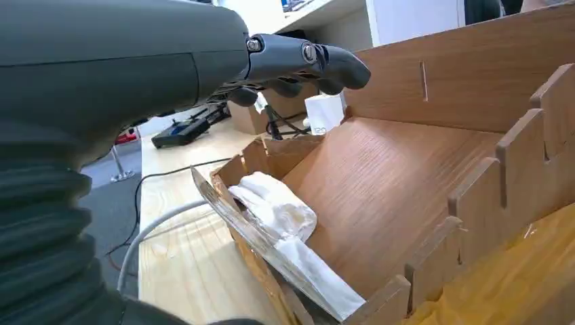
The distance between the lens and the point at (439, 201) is 0.14 metres.
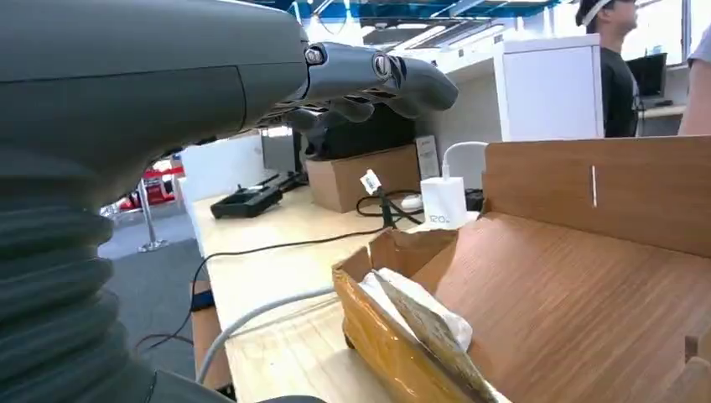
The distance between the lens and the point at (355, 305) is 0.23 metres.
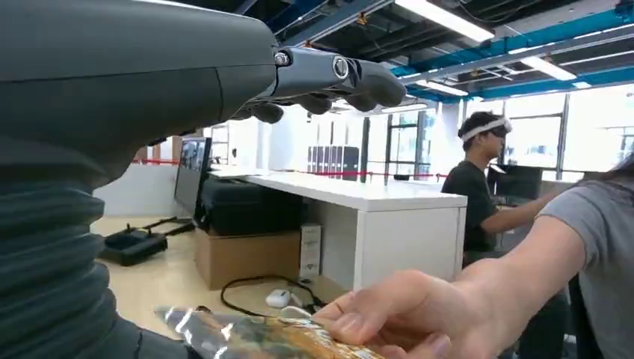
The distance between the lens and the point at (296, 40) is 4.13 metres.
